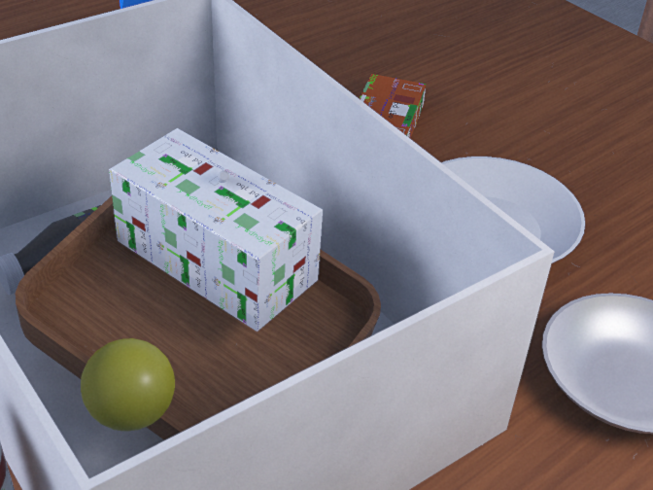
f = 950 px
The range from the camera to the ball located at x=127, y=384 is 0.564 metres.
The additional distance from the camera to the spot at x=578, y=118, beyond the box located at x=217, y=227, is 0.365 metres.
Seen from the camera, the spot at x=557, y=13 lies at a depth of 1.161 metres.
Depth-wise, of the spot at x=370, y=304 and the spot at x=392, y=50, the nearer is the spot at x=370, y=304.
Comparing the spot at x=284, y=108 with the spot at x=511, y=60, the object at greater depth is the spot at x=511, y=60.
The distance from the camera to the bowl located at x=635, y=364 is 0.725 metres.
